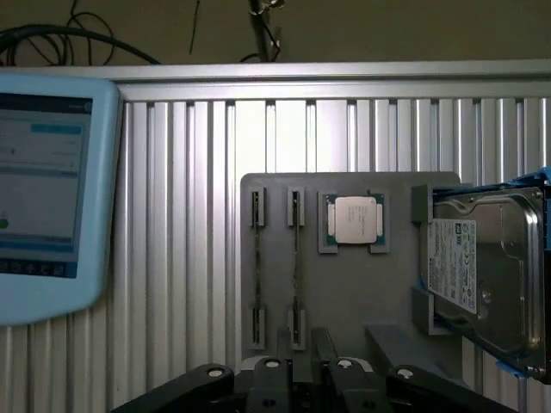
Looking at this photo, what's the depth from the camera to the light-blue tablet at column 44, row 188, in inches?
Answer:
I'd say 12.1 in.
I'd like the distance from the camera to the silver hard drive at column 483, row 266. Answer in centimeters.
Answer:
It's roughly 21.1 cm from the lens.
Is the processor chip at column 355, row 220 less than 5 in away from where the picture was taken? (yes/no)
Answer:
no
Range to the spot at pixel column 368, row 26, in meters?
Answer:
The spot at pixel column 368, row 26 sits about 1.218 m away.
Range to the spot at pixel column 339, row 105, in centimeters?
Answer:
About 33.1 cm.
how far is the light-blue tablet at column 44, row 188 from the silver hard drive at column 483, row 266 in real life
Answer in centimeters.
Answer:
35.9 cm
